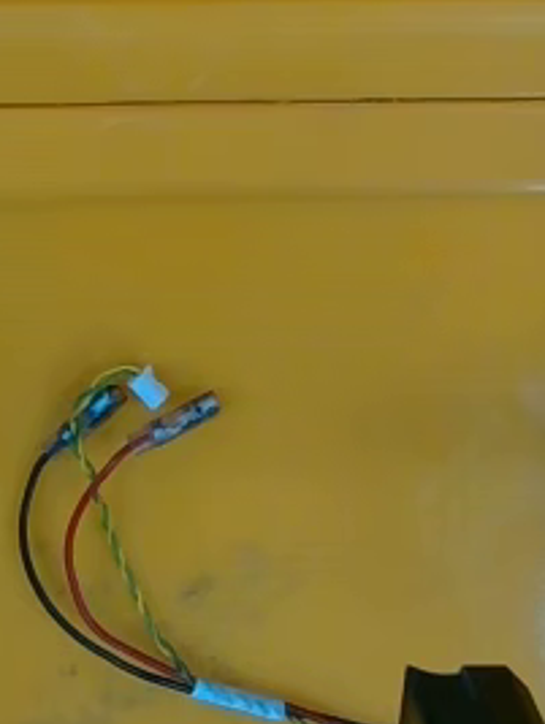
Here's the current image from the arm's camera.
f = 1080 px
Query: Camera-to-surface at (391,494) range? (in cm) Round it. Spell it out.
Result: twenty-six centimetres
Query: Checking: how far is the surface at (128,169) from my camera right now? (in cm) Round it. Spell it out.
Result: sixteen centimetres
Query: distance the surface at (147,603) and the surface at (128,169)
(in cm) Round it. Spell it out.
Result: fourteen centimetres
